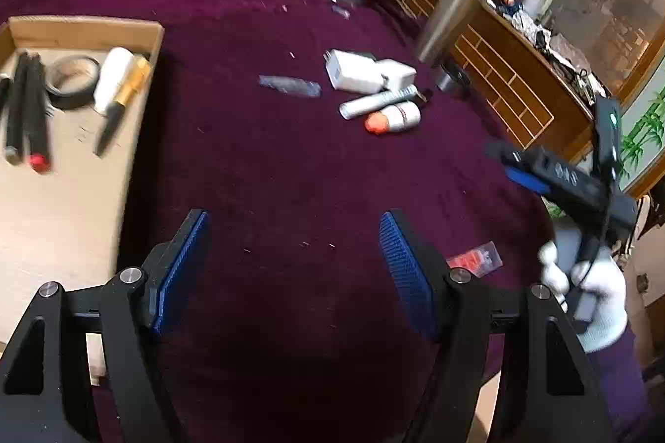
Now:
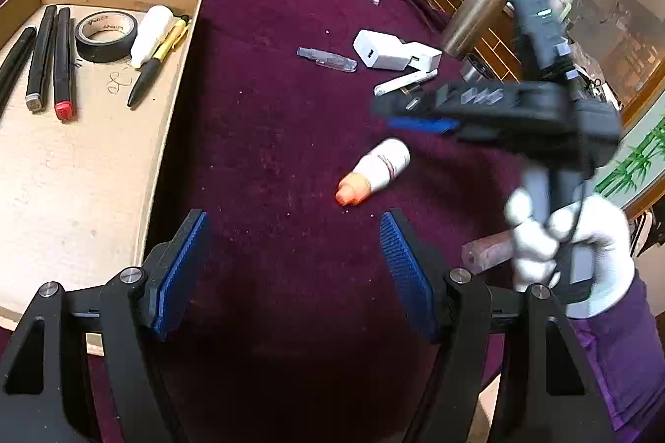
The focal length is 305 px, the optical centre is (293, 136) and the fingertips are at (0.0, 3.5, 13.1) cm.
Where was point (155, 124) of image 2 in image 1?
[119, 170]
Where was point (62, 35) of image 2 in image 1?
[33, 85]
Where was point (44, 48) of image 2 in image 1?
[18, 99]
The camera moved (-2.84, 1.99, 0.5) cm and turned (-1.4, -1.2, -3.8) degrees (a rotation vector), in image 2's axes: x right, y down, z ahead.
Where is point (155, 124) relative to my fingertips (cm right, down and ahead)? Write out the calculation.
Same point in image 1: (119, 170)
Lens distortion: too large to triangulate
Estimated depth ~ 19.4 cm
Right of the camera ~ -9.5 cm
Down from the camera ~ -0.8 cm
From the fingertips = (right, down, depth) - fingertips = (-9.5, -0.8, 19.4) - (0.0, 3.5, 13.1) = (-9.5, -4.3, 6.3) cm
Between the fingers? no
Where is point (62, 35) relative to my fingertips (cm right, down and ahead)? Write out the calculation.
Same point in image 1: (33, 85)
Lens distortion: too large to triangulate
Estimated depth ~ 19.2 cm
Right of the camera ~ -19.5 cm
Down from the camera ~ -8.5 cm
From the fingertips = (right, down, depth) - fingertips = (-19.5, -8.5, 19.2) - (0.0, 3.5, 13.1) = (-19.5, -12.0, 6.1) cm
Between the fingers? no
